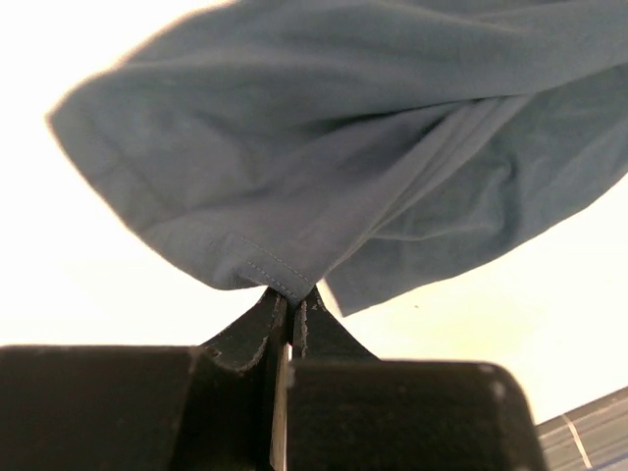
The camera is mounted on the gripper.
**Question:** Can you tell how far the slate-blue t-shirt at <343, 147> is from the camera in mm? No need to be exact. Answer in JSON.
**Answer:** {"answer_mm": 201}

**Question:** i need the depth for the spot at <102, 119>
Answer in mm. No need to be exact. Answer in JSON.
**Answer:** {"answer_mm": 206}

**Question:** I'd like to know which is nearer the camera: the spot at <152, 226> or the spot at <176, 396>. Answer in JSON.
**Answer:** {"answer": "spot at <176, 396>"}

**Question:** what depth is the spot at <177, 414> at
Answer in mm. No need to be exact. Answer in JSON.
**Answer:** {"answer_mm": 32}

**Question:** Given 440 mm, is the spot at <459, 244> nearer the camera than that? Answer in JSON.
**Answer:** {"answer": true}

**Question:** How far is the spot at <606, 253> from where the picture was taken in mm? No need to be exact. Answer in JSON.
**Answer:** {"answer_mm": 280}

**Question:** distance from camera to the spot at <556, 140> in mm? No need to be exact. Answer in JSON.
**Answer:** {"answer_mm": 226}

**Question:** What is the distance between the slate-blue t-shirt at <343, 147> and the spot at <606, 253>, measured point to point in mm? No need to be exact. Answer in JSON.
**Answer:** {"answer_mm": 223}

